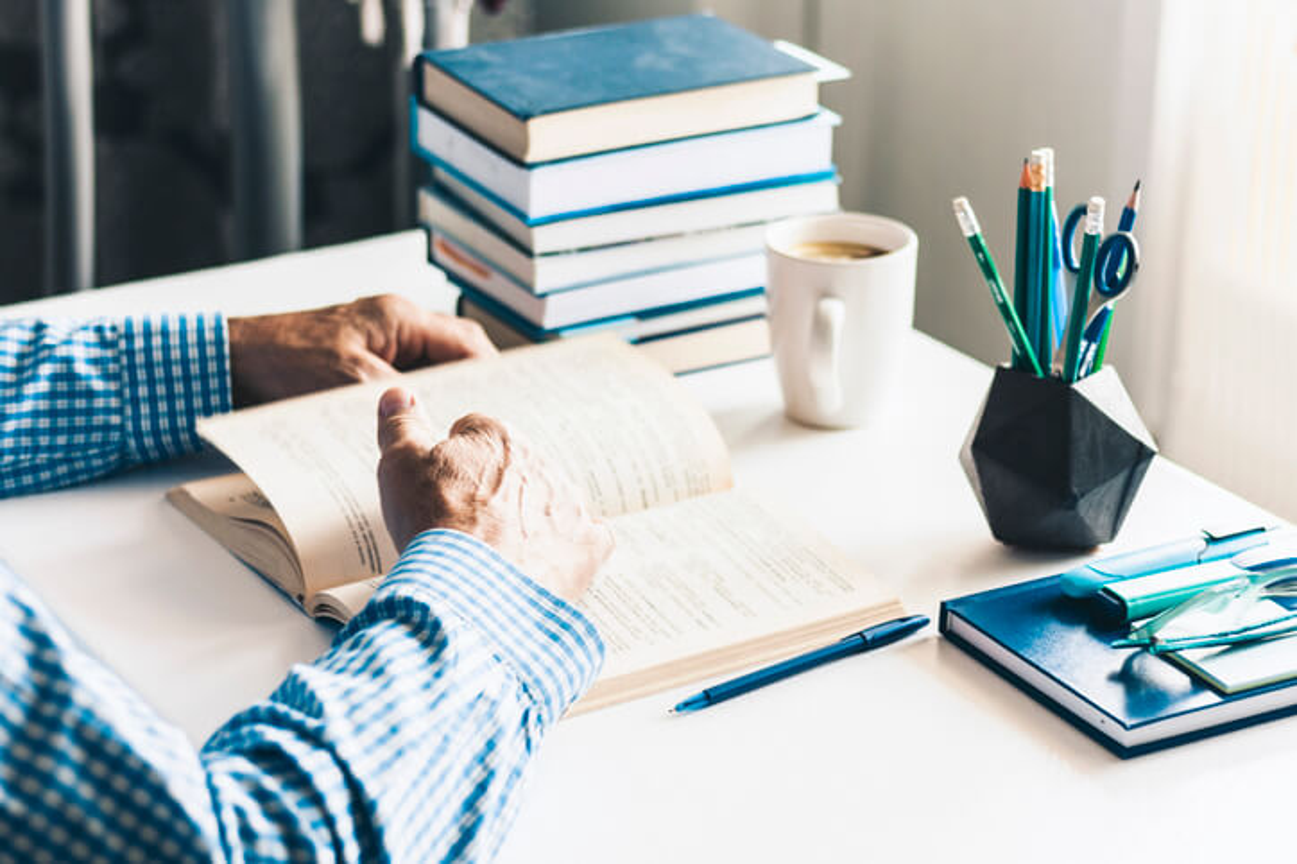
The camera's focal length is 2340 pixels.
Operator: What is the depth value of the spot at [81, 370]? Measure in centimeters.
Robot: Approximately 106.3 cm.
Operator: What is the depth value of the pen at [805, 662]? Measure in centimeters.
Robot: Approximately 88.7 cm.
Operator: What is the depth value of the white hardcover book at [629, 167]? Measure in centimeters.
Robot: Approximately 110.5 cm.
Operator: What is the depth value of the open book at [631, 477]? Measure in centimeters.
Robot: Approximately 98.8 cm.
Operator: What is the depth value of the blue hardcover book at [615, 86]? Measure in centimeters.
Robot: Approximately 110.7 cm.
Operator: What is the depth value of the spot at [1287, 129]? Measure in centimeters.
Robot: Approximately 123.3 cm.
